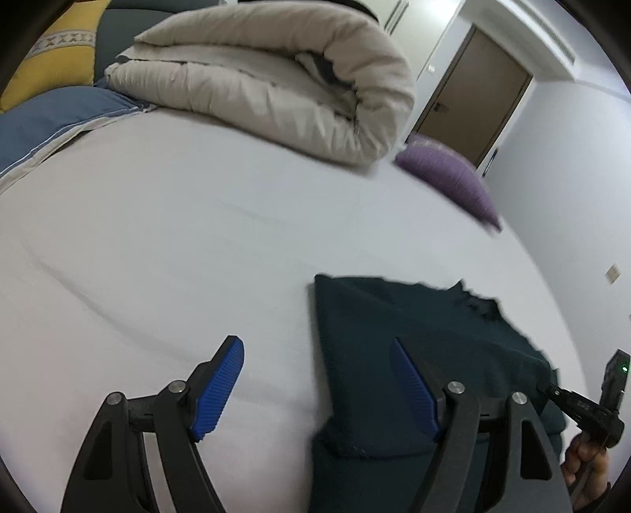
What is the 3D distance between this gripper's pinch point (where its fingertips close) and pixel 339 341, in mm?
54

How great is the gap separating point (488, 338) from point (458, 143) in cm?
245.8

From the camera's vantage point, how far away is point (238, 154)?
0.343m

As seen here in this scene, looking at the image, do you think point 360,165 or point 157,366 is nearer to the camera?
point 157,366

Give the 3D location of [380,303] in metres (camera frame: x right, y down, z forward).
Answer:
(0.061, 0.031, 0.215)

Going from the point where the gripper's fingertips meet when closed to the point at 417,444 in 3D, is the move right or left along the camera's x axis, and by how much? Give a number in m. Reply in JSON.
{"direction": "right", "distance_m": 0.077}

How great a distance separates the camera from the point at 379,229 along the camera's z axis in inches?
13.14

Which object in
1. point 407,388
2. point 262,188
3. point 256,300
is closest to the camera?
point 407,388

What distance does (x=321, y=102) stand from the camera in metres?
0.395

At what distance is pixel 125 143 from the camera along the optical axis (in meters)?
0.277

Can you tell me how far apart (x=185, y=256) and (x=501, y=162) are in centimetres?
268.4

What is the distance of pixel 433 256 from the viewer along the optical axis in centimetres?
34.7

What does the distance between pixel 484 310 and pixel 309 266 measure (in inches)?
10.34

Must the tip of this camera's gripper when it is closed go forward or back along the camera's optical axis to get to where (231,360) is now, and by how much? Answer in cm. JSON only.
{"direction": "back", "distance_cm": 3.0}

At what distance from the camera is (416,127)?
1941 mm

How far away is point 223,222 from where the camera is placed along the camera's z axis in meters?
0.232

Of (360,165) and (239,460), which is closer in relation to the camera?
(239,460)

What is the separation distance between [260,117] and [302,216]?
0.842 feet

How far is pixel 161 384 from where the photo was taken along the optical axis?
120 millimetres

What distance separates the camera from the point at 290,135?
1.300 feet

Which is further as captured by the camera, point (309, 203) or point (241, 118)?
point (241, 118)

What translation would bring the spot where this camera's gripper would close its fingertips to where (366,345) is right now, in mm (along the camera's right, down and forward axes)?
(42, 25, 52)

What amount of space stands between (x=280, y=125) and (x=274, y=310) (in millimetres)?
360

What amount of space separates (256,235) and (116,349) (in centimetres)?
16.8

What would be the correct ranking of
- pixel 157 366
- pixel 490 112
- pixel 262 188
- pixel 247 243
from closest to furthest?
pixel 157 366 → pixel 247 243 → pixel 262 188 → pixel 490 112

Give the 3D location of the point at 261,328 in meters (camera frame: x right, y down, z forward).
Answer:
(-0.039, 0.044, 0.172)

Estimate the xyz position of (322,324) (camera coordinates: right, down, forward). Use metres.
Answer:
(0.006, 0.043, 0.184)
